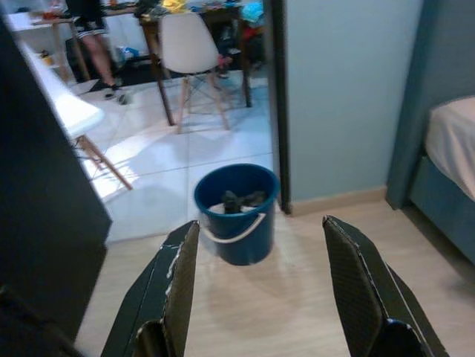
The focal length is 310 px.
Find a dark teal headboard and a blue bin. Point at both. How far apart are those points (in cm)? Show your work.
Dark teal headboard: at (441, 77), depth ≈ 88.0 cm
Blue bin: at (243, 236), depth ≈ 93.9 cm
Gap across the image ≈ 74.3 cm
Depth gap = 93.9 − 88.0 = 5.9 cm
Total distance = √(gap across the image² + depth gap²) = √(74.3² + 5.9²) = 74.5 cm
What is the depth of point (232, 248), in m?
1.004
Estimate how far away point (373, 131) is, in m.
1.035
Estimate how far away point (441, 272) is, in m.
0.918
